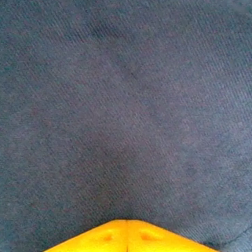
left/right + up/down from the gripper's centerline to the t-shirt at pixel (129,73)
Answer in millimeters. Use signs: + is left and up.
(-1, +47)
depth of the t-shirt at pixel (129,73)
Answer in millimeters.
85
